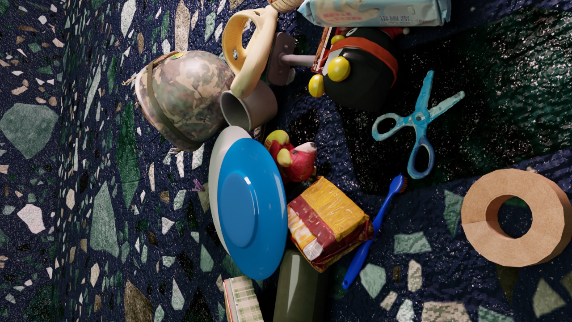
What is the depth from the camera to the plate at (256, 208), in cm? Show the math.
Opposite edges: (252, 138), (251, 278)
Physical size across the view ≈ 22.1 cm
Size in pixels = sqrt((252 - 251)^2 + (278 - 138)^2) = 140 px
Focal length ≈ 410 px
Depth = focal length * physical size / size in pixels = 410 * 22.1 / 140 = 64.7 cm
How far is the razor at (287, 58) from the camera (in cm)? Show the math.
Opposite edges: (282, 32), (282, 85)
Physical size across the view ≈ 8.9 cm
Size in pixels = 85 - 32 = 53 px
Depth = focal length * physical size / size in pixels = 410 * 8.9 / 53 = 68.8 cm
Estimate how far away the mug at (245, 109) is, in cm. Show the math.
Opposite edges: (223, 116), (276, 99)
Physical size across the view ≈ 9.9 cm
Size in pixels = sqrt((276 - 223)^2 + (116 - 99)^2) = 56 px
Depth = focal length * physical size / size in pixels = 410 * 9.9 / 56 = 72.5 cm
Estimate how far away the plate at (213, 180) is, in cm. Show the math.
Opposite edges: (242, 128), (220, 241)
Physical size across the view ≈ 20.5 cm
Size in pixels = sqrt((242 - 220)^2 + (241 - 128)^2) = 115 px
Depth = focal length * physical size / size in pixels = 410 * 20.5 / 115 = 73.1 cm
